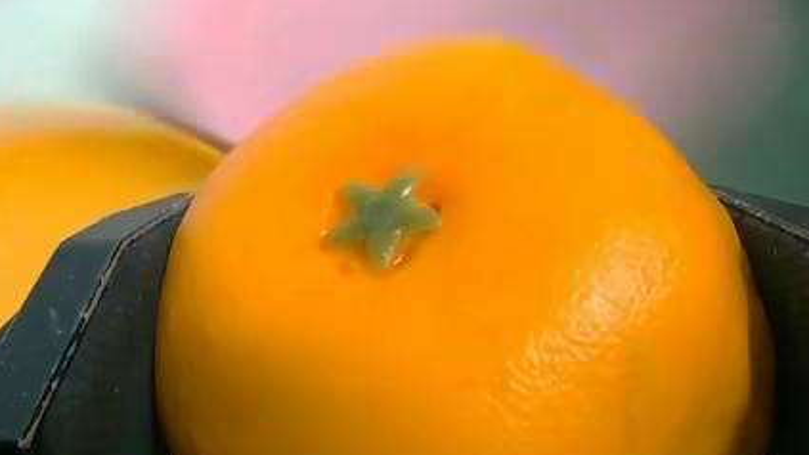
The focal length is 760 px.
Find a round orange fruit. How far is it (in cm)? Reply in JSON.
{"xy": [463, 356], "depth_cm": 6.7}
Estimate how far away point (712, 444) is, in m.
0.07
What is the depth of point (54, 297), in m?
0.07
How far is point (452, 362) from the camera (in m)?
0.07
